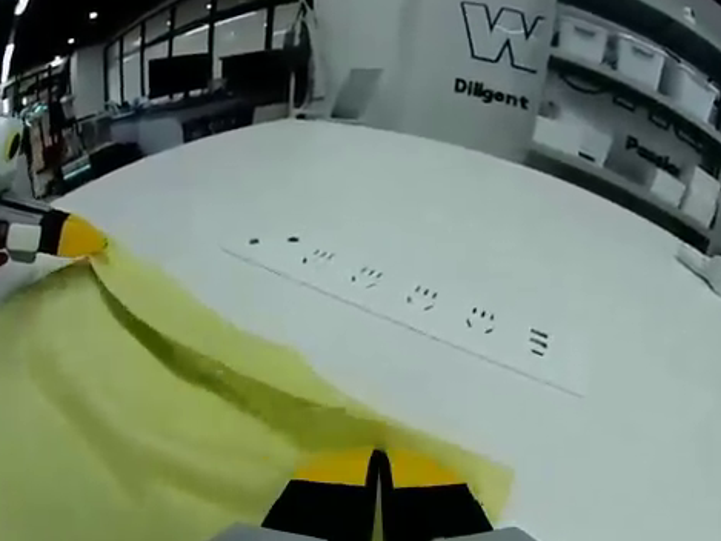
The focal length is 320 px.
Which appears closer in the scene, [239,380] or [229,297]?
[239,380]

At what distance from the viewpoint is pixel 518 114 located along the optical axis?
1.883 m

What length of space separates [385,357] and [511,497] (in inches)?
3.85

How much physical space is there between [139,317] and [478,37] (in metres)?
2.479

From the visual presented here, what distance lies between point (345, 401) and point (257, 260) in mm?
141

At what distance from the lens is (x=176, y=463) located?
0.095 meters

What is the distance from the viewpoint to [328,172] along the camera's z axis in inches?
16.94

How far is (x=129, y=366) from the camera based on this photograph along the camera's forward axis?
0.449ft

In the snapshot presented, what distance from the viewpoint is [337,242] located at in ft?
0.887

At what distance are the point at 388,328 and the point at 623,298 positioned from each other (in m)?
0.245

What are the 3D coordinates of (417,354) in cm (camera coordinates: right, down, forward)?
(3.1, 4.6, 17.3)

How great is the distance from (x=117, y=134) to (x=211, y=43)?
2.222m

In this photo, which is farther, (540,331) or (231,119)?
(231,119)

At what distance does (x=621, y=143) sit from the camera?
1.574 metres

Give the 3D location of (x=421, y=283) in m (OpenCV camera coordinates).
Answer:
(0.044, 0.009, 0.229)

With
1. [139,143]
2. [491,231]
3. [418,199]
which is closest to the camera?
[491,231]

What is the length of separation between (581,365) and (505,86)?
2.311m

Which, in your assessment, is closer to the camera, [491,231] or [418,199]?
[491,231]

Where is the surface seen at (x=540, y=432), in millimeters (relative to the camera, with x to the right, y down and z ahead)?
(91, 80, 130)

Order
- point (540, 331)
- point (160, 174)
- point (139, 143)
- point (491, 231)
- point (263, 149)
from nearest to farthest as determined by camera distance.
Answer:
point (540, 331)
point (491, 231)
point (160, 174)
point (263, 149)
point (139, 143)

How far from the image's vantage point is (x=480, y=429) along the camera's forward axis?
13.4cm

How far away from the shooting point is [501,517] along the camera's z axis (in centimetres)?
9.6

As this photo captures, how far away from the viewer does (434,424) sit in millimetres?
136
